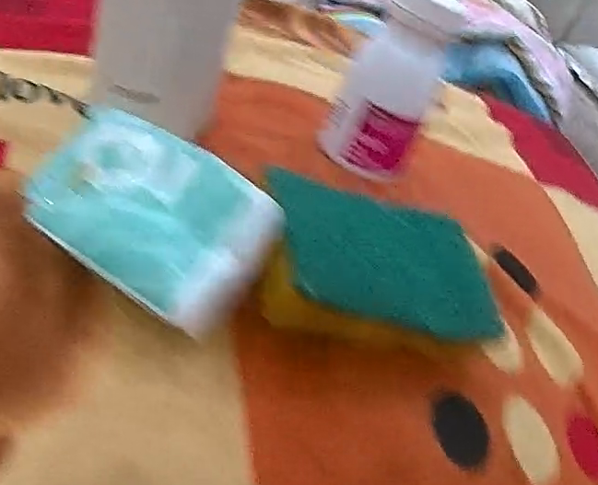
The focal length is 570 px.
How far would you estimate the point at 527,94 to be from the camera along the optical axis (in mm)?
879

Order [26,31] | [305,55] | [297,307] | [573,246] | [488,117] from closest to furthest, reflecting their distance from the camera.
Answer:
[297,307] < [26,31] < [573,246] < [305,55] < [488,117]

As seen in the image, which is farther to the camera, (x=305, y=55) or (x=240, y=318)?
(x=305, y=55)

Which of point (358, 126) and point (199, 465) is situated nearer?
point (199, 465)

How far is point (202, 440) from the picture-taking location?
162 mm

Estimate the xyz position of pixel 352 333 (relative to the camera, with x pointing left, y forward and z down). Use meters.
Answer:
(-0.019, 0.198, 0.031)

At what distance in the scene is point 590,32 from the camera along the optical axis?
1512 mm

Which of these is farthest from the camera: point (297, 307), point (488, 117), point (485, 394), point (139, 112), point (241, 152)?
point (488, 117)

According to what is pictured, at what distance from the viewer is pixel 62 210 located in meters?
0.180

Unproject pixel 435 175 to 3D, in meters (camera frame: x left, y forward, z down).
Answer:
(-0.083, 0.336, -0.043)

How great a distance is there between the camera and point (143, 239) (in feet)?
0.580

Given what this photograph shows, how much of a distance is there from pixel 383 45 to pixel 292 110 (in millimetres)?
76

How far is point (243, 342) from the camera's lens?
0.195 metres

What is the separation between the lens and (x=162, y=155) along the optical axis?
18.9 cm

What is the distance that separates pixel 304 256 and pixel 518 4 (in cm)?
106.7

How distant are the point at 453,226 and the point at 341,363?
0.087 m

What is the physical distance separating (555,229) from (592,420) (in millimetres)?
154

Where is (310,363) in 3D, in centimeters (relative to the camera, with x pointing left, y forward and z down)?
(-0.4, 19.9, 4.2)

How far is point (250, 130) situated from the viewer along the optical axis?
29.7 cm

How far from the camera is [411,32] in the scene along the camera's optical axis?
0.263 meters

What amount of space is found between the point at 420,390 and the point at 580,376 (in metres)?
0.108

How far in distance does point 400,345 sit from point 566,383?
0.332 feet

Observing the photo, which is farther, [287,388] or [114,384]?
[287,388]
